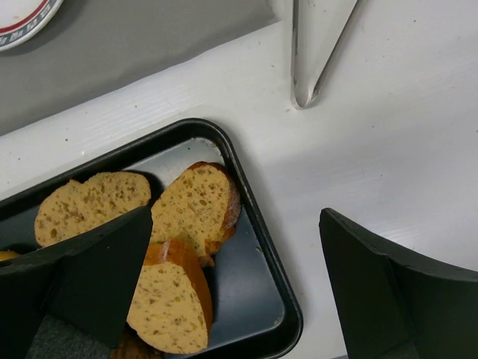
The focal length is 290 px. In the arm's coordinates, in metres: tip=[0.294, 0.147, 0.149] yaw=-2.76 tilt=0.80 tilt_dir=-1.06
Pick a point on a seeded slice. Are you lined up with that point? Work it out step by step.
Seeded slice: pixel (169, 314)
Where the gripper would land, going straight down: (259, 185)
Offset right in the picture ≈ -0.079 m
Offset up in the picture ≈ -0.117 m
Picture right, in the arm's axes = (cos(yaw), sin(yaw)) = (cos(-2.76), sin(-2.76)) = (-0.928, -0.372)
Picture up, in the arm's axes = (-sin(yaw), cos(yaw)) = (0.372, -0.928)
Move = offset right × picture right + offset up × picture up = -0.079 × (-0.928, -0.372) + (-0.117) × (0.372, -0.928) = (0.030, 0.138) m
New position = tip + move = (0.294, 0.147) + (0.030, 0.138) = (0.324, 0.285) m
Length of the move = √(0.030² + 0.138²) = 0.141 m
Lined up (within 0.02 m)? 0.141 ≥ 0.02, so no
